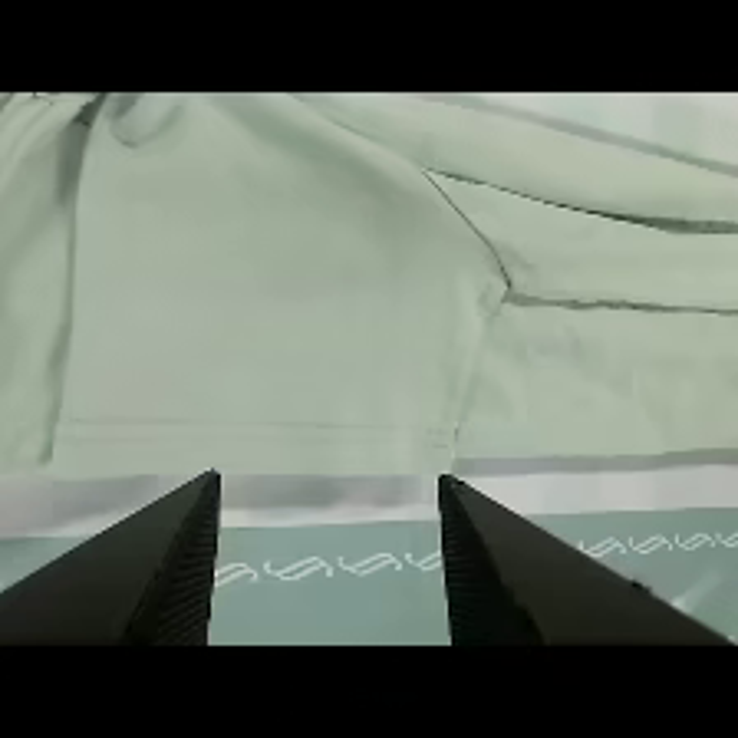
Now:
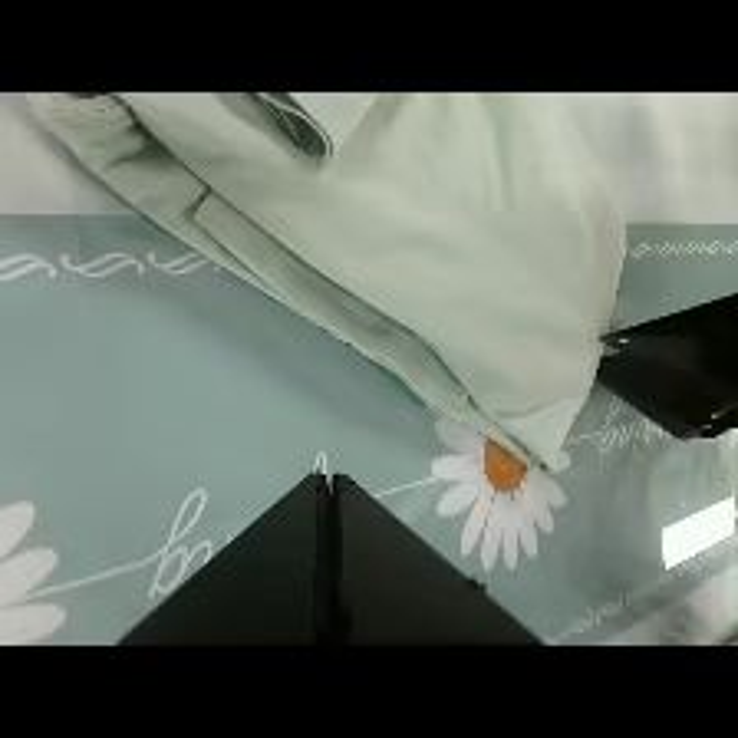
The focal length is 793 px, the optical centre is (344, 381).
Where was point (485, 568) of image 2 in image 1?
out of view
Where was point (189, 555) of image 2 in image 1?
out of view
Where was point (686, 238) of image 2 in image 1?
out of view
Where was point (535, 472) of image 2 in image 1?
out of view
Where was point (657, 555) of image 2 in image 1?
out of view
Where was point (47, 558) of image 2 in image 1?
out of view
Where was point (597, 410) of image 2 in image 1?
out of view
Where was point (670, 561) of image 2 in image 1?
out of view
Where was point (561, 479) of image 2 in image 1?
out of view
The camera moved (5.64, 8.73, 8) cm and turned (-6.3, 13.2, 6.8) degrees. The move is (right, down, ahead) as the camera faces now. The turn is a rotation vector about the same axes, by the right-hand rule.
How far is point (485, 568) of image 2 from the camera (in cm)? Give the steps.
Same point in image 1: out of view, so can't triangulate
Estimated depth ≈ 43.6 cm
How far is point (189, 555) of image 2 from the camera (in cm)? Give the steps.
Same point in image 1: out of view, so can't triangulate
Estimated depth ≈ 32.1 cm
